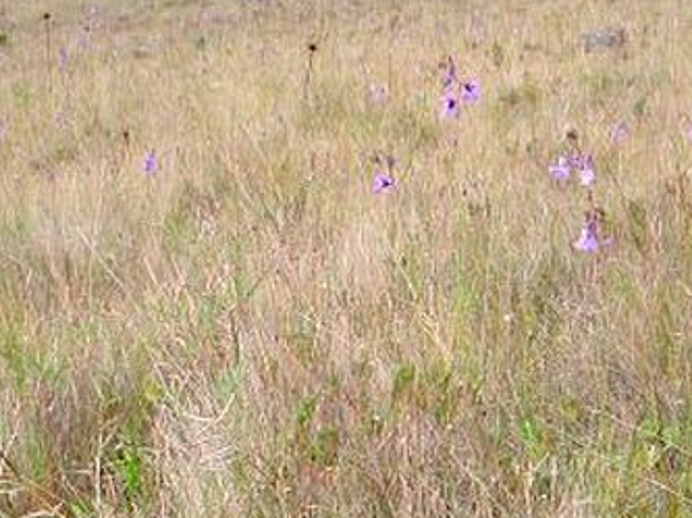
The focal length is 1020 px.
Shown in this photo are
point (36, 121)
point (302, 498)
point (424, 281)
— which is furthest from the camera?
point (36, 121)

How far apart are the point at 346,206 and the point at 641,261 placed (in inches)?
52.8

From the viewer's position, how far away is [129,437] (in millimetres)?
2113

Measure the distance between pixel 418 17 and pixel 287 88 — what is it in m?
5.79

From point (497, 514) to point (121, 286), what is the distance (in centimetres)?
170

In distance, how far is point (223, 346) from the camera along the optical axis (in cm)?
227

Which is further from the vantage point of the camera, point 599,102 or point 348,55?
point 348,55

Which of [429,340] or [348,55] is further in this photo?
[348,55]

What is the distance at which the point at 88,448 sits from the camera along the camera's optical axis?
2.13 meters

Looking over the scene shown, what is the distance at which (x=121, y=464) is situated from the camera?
1.95 metres

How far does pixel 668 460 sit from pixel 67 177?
3650 millimetres

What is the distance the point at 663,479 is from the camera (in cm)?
162

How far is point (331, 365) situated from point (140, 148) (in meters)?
3.66

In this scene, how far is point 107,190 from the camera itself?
428 centimetres

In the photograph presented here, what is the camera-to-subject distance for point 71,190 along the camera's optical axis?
4.28 metres

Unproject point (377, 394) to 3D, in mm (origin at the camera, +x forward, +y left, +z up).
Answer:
(1982, -62, -259)

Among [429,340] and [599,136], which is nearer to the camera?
[429,340]

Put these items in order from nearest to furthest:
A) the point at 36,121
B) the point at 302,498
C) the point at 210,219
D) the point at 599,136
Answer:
the point at 302,498 < the point at 210,219 < the point at 599,136 < the point at 36,121

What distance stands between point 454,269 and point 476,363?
0.67m

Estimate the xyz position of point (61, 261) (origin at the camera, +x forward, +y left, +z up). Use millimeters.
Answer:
(3397, 886, -5)

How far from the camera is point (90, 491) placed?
1989mm

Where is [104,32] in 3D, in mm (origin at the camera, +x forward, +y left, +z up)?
(15059, 3353, 3203)

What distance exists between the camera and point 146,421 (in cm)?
221
